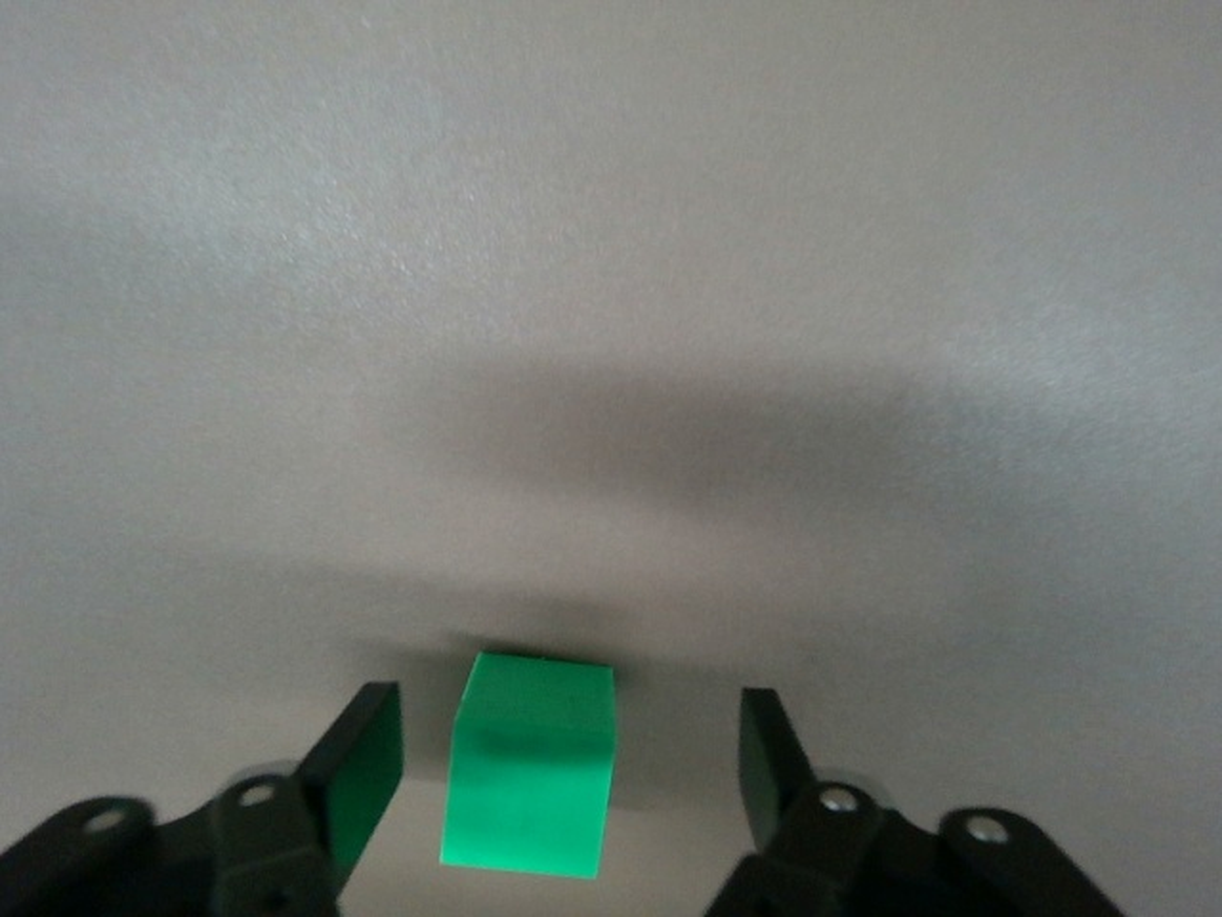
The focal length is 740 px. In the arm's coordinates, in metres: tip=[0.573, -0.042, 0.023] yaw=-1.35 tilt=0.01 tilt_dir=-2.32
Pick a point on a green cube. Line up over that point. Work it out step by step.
Green cube: at (529, 789)
Going straight down, the gripper lands at: (570, 746)
Offset right in the picture ≈ -0.007 m
Offset up in the picture ≈ 0.001 m
Picture right, in the arm's axes = (cos(yaw), sin(yaw)) = (cos(-1.35), sin(-1.35)) = (0.219, -0.976)
Picture up, in the arm's axes = (-sin(yaw), cos(yaw)) = (0.976, 0.219)
Move = offset right × picture right + offset up × picture up = -0.007 × (0.219, -0.976) + 0.001 × (0.976, 0.219) = (-0.001, 0.007) m
Target = tip + move = (0.573, -0.042) + (-0.001, 0.007) = (0.572, -0.035) m
Distance to move = √((-0.001)² + 0.007²) = 0.007 m
Already lined up (within 0.02 m)? 0.007 < 0.02, so yes
